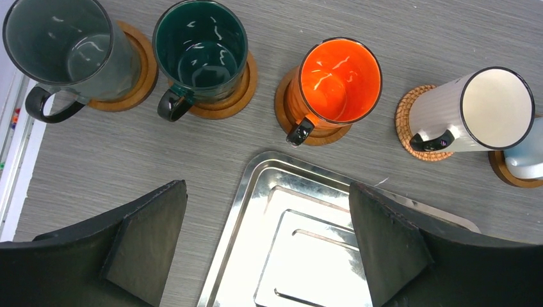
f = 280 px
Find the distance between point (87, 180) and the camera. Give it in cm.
roughly 32.9 cm
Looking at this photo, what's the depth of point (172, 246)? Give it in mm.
roughly 130 mm
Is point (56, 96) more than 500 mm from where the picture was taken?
no
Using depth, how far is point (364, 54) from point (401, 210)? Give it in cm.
roughly 22.8 cm
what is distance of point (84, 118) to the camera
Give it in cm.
roughly 33.1 cm
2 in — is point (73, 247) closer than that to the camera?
no
